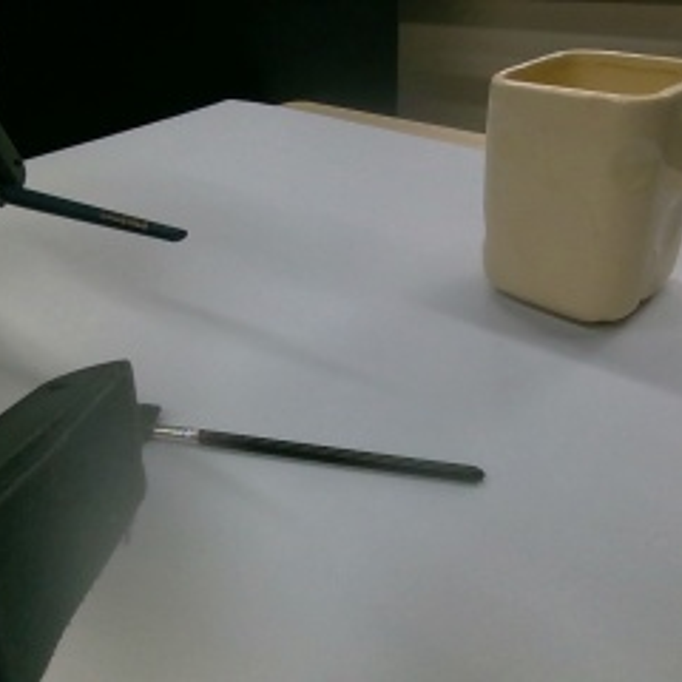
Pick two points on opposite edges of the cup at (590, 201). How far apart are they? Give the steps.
True size: about 13.8 cm
Opposite edges: (578, 322), (606, 51)
Size in the image = sqrt((606 - 578)^2 + (322 - 51)^2) = 272 px
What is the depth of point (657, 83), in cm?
29.4
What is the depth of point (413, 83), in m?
1.789
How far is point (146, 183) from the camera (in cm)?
50.4
